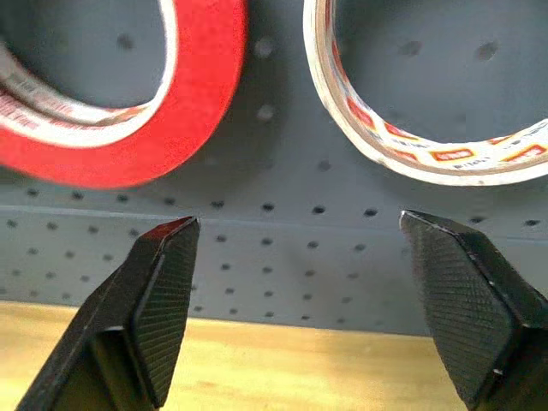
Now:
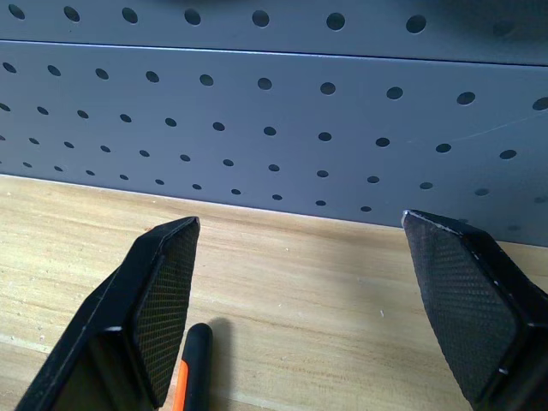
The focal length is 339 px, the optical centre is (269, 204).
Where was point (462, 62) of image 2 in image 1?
hidden
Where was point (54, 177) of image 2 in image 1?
out of view
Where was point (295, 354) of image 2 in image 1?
out of view
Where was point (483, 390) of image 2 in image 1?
on the gripper
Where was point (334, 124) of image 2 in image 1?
hidden
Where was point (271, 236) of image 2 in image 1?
hidden
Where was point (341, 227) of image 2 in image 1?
hidden
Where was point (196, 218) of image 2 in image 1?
on the gripper
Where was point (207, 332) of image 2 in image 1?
out of view
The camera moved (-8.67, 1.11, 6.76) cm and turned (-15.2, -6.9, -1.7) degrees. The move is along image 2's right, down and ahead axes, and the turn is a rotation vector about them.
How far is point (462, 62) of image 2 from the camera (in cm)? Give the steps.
Same point in image 1: hidden, so can't triangulate
Depth by eye ≈ 11.9 cm
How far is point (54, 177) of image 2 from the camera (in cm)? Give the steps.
Same point in image 1: out of view, so can't triangulate
Depth by eye ≈ 24.5 cm
